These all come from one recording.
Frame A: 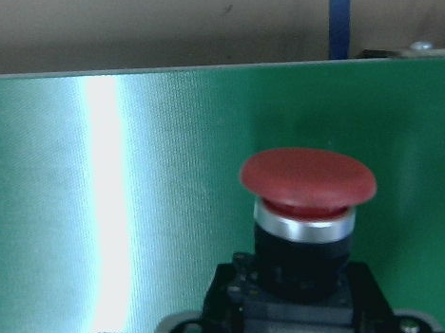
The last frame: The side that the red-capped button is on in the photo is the right.
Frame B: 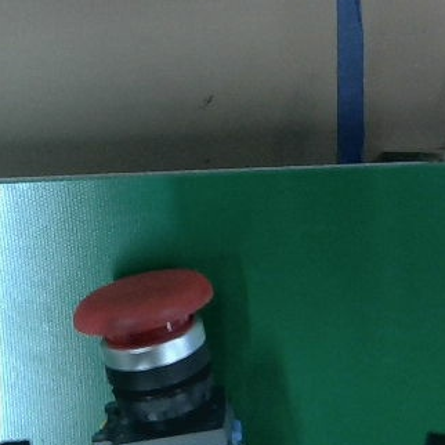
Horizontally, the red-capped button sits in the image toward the left.
